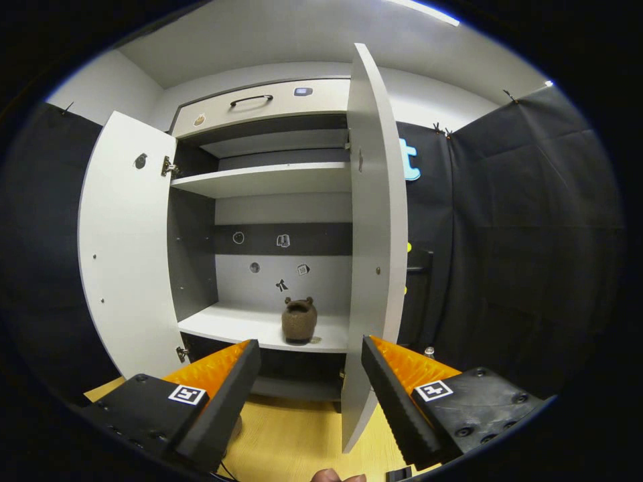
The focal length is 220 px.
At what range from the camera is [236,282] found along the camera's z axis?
0.725m

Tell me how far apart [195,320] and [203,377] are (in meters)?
0.554

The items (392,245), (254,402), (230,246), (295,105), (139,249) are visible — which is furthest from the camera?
(230,246)

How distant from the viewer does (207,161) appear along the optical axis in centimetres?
62.2

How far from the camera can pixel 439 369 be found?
0.080 metres

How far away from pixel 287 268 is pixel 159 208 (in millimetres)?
458

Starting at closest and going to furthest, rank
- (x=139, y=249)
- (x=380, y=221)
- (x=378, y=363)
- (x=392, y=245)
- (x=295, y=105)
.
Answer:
(x=378, y=363)
(x=392, y=245)
(x=380, y=221)
(x=139, y=249)
(x=295, y=105)

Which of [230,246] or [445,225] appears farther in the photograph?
[445,225]

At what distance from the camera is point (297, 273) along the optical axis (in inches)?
28.22

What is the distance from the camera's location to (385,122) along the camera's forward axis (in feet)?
0.533

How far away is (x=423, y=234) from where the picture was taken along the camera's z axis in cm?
105.6

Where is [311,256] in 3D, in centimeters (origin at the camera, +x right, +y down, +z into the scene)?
(-3.2, 5.7, 71.5)

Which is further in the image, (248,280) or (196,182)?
(248,280)

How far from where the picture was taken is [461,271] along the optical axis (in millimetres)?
974

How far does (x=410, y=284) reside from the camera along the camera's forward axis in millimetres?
1055

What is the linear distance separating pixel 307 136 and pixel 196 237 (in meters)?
0.494

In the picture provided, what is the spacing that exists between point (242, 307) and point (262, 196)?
1.475ft

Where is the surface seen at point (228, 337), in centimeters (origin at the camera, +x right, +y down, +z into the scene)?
(-22.0, 26.2, 42.9)

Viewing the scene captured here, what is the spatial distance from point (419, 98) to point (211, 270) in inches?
69.39

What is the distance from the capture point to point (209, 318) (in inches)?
21.14

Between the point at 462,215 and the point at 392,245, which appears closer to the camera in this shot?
the point at 392,245

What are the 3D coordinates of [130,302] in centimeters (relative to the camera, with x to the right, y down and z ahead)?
(-39.7, 14.6, 29.9)

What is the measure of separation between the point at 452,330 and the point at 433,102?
172.9 cm
